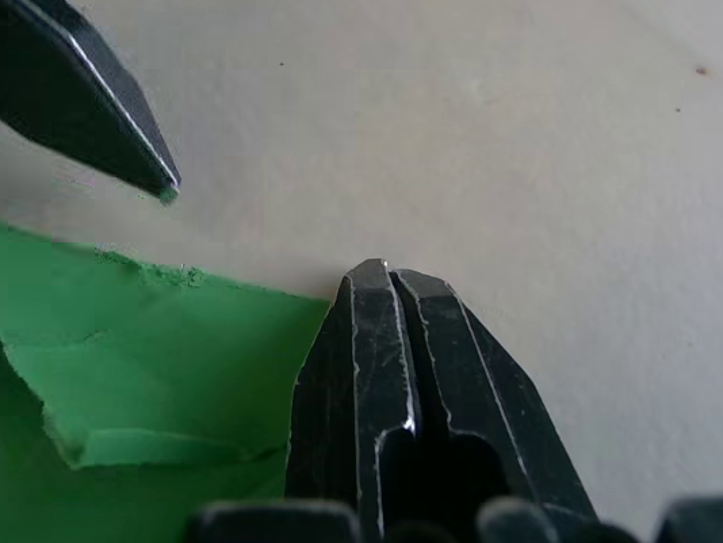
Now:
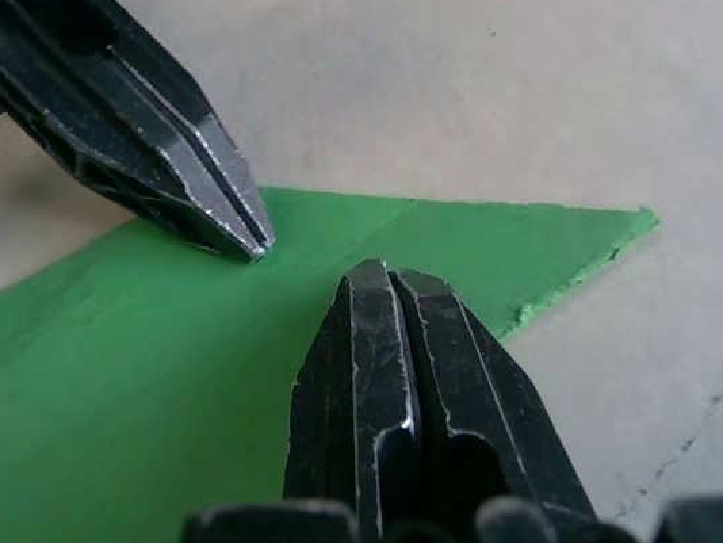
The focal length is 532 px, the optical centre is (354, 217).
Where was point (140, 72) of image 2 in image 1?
moved
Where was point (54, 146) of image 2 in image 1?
moved
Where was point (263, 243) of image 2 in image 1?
moved
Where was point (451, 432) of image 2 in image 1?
on the gripper
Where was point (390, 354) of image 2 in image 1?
on the gripper
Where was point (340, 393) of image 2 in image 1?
on the gripper
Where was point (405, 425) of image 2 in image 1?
on the gripper
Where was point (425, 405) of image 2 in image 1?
on the gripper
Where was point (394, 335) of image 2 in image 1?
on the gripper
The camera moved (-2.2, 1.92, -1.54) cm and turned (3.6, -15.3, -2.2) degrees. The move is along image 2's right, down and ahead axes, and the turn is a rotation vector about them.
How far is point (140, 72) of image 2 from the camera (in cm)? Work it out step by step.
In image 1: it moved, so can't triangulate
Depth ≈ 11.1 cm
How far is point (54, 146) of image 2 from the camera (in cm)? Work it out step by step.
In image 1: it moved, so can't triangulate
Depth ≈ 10.7 cm
